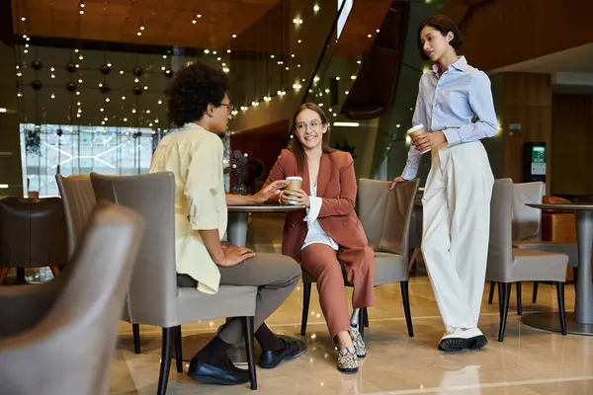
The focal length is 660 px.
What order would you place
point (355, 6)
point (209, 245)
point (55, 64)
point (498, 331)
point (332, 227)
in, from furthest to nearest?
point (55, 64) → point (355, 6) → point (498, 331) → point (332, 227) → point (209, 245)

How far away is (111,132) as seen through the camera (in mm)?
11758

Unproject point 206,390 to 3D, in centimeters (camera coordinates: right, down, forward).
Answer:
(-42, 89, 301)

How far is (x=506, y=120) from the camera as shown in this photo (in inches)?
400

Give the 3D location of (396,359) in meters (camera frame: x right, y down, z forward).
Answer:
(0.55, 0.89, 3.59)

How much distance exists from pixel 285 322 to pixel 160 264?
2.20m

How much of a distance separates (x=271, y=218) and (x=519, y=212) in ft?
14.5

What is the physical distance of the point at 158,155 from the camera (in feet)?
9.23

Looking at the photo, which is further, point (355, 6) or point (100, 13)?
point (100, 13)

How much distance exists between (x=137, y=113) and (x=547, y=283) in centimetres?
805

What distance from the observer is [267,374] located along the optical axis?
10.7ft

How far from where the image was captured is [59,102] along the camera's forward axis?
11.5 m

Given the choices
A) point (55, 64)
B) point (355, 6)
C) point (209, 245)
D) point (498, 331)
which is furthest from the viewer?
point (55, 64)

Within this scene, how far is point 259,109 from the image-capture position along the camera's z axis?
1145 cm

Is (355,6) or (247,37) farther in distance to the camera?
(247,37)

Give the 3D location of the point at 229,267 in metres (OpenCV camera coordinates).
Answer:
(-0.28, 0.30, 2.78)

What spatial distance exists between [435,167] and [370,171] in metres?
5.19

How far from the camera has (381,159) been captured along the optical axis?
9125 mm

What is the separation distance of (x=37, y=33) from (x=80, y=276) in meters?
11.8

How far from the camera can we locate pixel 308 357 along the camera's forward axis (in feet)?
11.9

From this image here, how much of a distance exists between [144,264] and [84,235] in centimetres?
155

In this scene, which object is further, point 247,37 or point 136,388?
point 247,37

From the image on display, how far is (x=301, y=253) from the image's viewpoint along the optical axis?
143 inches
